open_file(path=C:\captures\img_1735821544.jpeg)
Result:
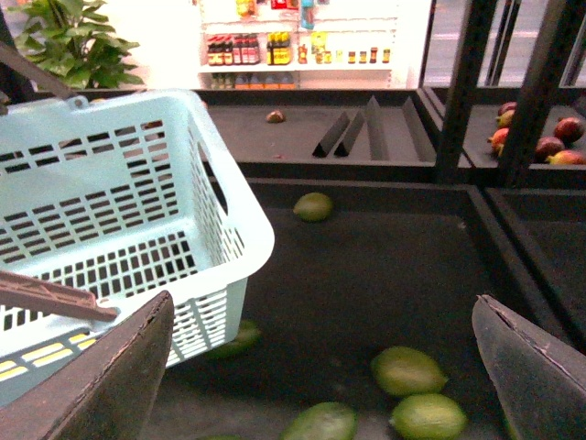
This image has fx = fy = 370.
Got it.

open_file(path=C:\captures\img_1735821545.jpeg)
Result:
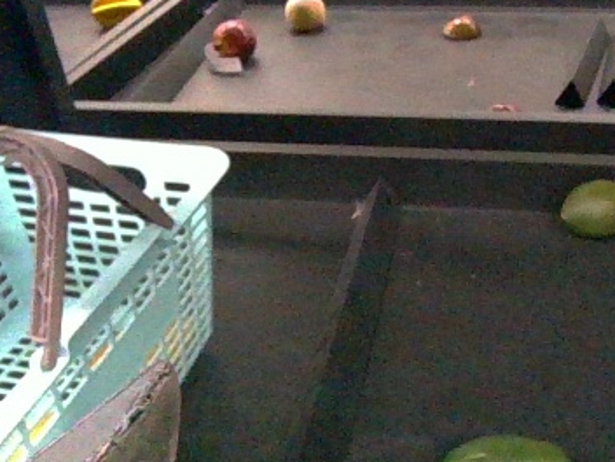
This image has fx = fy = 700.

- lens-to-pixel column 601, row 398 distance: 591 mm
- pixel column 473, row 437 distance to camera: 581 mm
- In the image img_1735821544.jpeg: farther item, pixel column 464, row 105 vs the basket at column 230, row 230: Pixel column 464, row 105
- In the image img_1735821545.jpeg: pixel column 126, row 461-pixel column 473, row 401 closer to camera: Pixel column 126, row 461
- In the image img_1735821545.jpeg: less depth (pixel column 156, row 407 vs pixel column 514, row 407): Pixel column 156, row 407
